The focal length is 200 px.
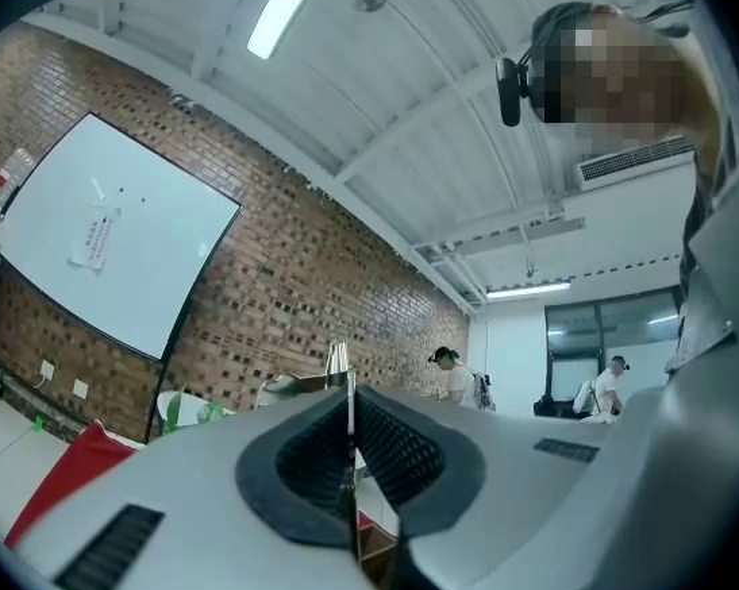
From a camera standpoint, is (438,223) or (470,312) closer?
(438,223)

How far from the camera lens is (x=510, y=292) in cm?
310.3

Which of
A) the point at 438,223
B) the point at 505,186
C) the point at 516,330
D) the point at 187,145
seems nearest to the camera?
the point at 187,145

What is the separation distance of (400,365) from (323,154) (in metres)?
2.582

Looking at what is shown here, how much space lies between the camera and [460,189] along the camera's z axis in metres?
2.027

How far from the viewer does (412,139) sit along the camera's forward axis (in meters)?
1.606

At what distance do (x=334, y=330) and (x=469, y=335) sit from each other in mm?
3401

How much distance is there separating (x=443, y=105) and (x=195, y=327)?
7.574 ft

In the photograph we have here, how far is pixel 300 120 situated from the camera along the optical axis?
156.0cm

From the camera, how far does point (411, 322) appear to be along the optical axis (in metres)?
2.637

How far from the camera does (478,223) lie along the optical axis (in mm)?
2220

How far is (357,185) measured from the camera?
7.489 feet

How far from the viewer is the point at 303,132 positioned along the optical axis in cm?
168.9

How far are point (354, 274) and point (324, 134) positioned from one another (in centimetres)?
148.8

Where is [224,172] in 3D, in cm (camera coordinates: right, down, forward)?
(-108.3, -92.1, 117.4)

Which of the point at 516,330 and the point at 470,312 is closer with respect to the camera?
the point at 516,330

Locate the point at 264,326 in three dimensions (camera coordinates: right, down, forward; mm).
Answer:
(-742, 229, 1343)
